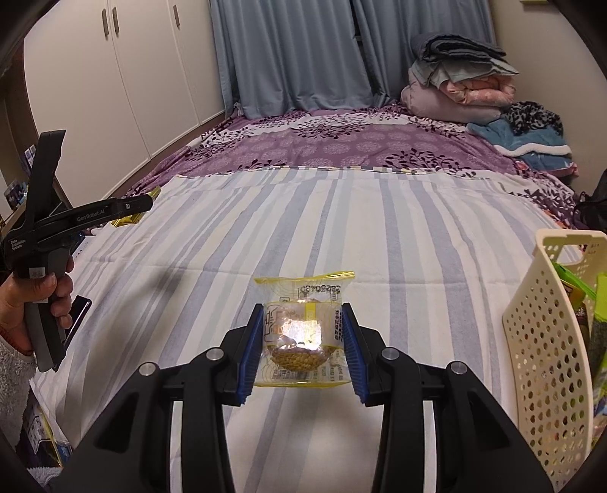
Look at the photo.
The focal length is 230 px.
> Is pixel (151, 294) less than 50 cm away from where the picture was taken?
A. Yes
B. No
A. Yes
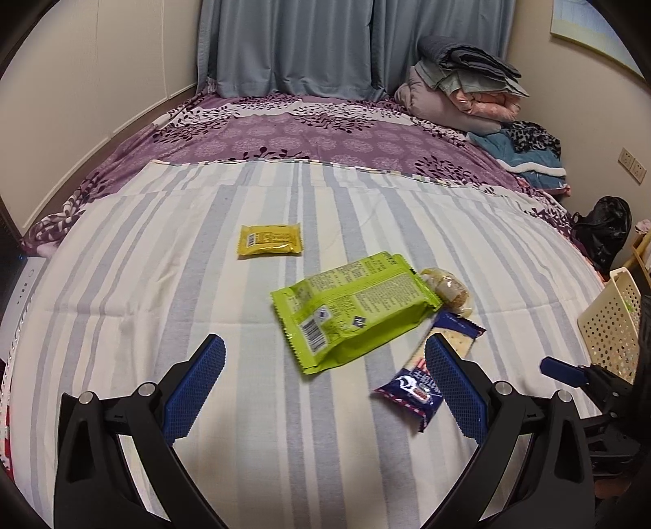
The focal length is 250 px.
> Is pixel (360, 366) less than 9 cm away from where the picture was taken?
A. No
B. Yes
A. No
